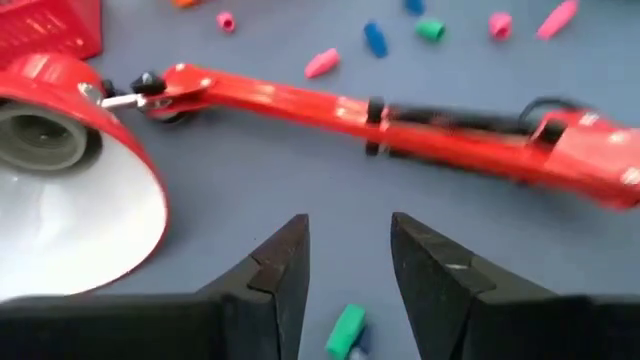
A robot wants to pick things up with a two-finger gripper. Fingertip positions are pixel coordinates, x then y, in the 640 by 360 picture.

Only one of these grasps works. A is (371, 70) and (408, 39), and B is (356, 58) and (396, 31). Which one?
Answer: B

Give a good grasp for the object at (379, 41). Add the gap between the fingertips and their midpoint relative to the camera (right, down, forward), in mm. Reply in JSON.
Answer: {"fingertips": [[354, 52], [394, 34]], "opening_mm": 32, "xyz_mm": [40, -95, 230]}

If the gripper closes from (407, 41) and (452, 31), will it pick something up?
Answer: Yes

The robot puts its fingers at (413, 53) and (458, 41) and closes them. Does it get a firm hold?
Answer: No

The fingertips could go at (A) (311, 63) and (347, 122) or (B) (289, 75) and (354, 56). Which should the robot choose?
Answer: B

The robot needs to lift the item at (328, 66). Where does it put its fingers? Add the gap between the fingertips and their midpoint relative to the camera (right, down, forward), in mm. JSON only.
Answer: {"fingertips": [[312, 53], [333, 83]], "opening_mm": 33, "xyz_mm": [2, -77, 226]}

